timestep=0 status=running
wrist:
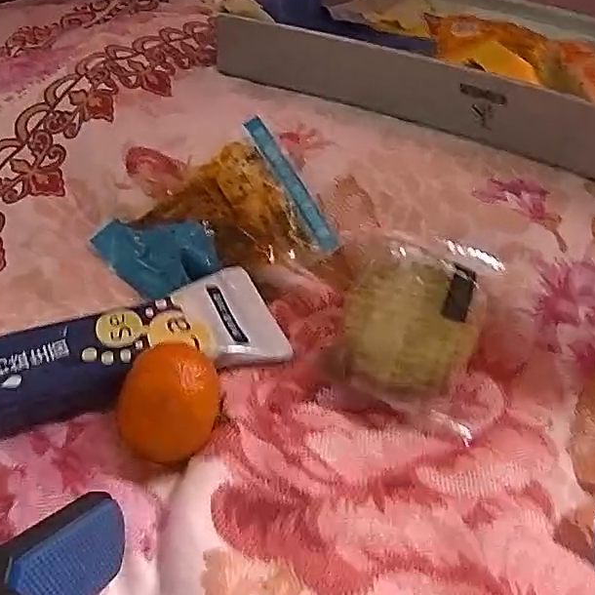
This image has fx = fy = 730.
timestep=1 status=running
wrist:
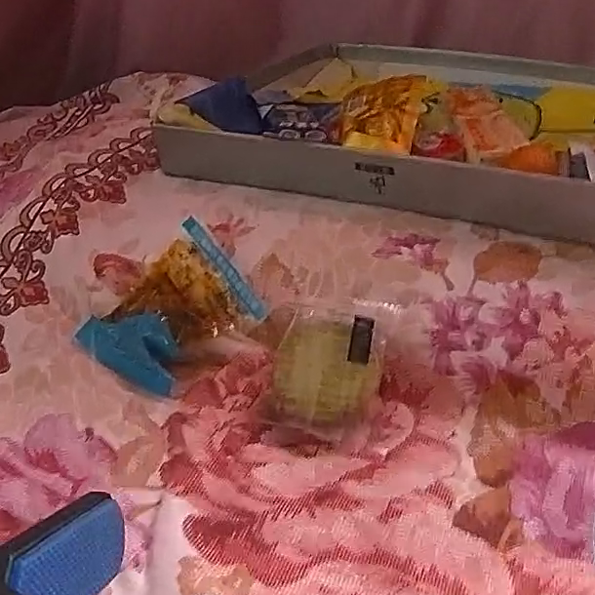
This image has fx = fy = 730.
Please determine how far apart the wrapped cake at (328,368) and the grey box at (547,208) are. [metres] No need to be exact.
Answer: 0.14 m.
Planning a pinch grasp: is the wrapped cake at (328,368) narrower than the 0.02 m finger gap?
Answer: No.
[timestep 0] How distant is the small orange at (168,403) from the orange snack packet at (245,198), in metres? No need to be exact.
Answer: 0.12 m.
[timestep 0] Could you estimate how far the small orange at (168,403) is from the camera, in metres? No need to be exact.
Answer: 0.22 m.
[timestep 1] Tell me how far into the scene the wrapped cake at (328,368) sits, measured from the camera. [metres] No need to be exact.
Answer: 0.33 m.
